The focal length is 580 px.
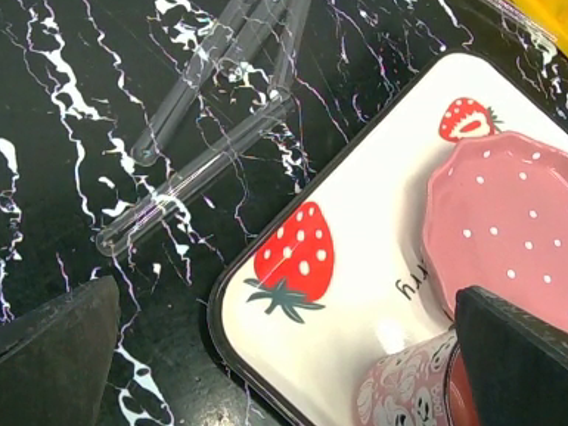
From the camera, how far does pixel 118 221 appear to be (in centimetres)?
37.8

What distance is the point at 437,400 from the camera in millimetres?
268

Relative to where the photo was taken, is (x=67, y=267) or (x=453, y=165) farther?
(x=453, y=165)

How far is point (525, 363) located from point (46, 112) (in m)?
0.367

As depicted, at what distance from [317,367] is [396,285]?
86mm

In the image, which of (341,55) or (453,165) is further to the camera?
(341,55)

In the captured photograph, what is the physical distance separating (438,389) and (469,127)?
28.6cm

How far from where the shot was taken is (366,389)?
0.355 metres

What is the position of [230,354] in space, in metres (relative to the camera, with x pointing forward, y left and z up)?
(0.351, 0.032, -0.087)

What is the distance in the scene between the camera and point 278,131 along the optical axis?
44.0 cm

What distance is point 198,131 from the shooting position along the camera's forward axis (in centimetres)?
42.1

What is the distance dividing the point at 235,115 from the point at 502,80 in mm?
246

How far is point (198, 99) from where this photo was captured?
16.99 inches

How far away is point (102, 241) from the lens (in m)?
0.370

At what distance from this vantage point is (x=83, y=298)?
12.6 centimetres

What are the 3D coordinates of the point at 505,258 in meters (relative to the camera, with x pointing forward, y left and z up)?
(0.437, -0.170, -0.035)

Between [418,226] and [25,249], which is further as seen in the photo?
[418,226]

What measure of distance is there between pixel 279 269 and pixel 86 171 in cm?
14.4

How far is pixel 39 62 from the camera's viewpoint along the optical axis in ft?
1.334

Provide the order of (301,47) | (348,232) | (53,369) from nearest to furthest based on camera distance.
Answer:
(53,369) < (348,232) < (301,47)

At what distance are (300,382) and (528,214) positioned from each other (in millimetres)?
236

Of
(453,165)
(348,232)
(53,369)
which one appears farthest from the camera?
(453,165)

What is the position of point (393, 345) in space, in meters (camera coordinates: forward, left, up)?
(0.395, -0.076, -0.092)
